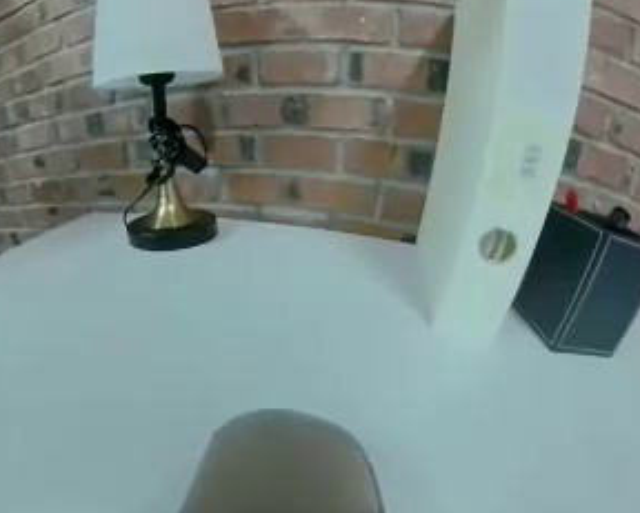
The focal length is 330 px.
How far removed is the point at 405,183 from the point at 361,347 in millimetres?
314

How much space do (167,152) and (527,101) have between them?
394 millimetres

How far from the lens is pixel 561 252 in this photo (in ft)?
0.990

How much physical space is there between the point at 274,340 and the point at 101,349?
144mm

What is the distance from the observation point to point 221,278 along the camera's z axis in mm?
356

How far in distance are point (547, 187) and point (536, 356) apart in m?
0.151

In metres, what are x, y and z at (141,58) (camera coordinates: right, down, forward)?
(-0.179, -0.225, 0.325)

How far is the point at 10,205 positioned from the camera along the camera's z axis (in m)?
0.641

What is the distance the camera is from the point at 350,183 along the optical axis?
52.1 centimetres

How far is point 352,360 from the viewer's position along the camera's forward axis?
9.82 inches

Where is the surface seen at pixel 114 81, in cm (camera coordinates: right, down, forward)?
(-21.7, -21.1, 33.3)

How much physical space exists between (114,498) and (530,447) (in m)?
0.257

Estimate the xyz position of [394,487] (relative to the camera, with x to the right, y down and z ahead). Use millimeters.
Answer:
(45, 119, 151)

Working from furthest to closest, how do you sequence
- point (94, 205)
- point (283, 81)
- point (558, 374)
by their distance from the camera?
point (94, 205) → point (283, 81) → point (558, 374)

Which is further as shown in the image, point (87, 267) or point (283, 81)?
point (283, 81)

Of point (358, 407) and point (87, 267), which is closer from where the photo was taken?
point (358, 407)

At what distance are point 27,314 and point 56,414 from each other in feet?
0.554

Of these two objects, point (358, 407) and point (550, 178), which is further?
point (550, 178)

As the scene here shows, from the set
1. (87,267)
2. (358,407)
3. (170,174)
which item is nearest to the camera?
(358,407)

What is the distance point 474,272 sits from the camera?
0.273 m

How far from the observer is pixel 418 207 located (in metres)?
0.516

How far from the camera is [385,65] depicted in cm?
45.5

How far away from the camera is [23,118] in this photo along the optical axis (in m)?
0.554
